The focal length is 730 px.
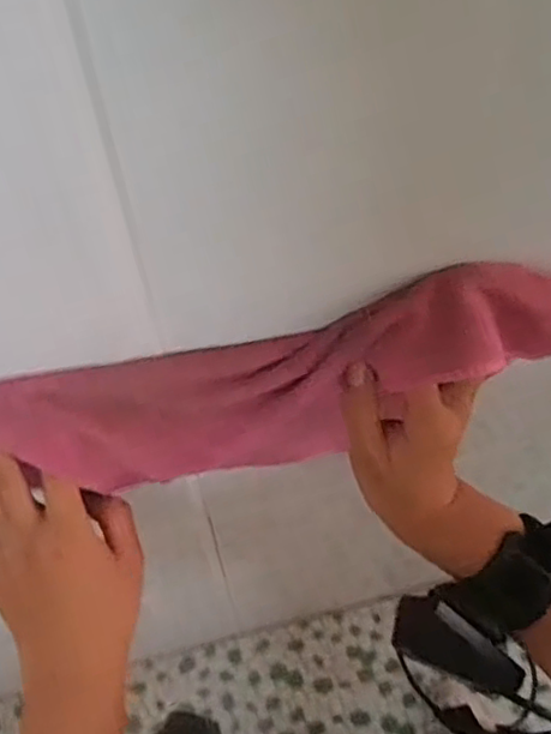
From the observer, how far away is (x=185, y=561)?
132.2cm

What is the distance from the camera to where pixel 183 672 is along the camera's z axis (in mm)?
1272

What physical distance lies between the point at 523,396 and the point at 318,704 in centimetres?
67.1

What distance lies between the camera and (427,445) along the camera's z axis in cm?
35.1

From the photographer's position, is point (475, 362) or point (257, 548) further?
point (257, 548)

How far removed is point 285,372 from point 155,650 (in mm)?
1061

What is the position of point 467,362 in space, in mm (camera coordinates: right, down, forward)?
(88, -2, 333)

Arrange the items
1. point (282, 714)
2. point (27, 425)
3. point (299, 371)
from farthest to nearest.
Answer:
point (282, 714), point (299, 371), point (27, 425)

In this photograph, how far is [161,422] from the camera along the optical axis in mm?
359

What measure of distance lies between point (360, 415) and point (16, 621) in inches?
7.62

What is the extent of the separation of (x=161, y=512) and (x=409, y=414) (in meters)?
1.04

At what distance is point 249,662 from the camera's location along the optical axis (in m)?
1.27

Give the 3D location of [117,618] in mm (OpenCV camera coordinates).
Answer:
(-75, 119, 357)

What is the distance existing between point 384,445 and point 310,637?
1033 mm

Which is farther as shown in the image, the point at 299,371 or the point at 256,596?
the point at 256,596

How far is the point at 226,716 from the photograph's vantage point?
48.38 inches

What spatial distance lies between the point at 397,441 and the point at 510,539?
0.08 meters

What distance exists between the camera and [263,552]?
4.391ft

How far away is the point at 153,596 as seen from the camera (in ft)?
4.27

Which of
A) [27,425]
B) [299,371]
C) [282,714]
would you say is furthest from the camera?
[282,714]

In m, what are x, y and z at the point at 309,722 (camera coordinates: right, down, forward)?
(0.056, 0.582, 1.233)

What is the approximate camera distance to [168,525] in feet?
4.34

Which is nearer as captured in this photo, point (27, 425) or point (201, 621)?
point (27, 425)
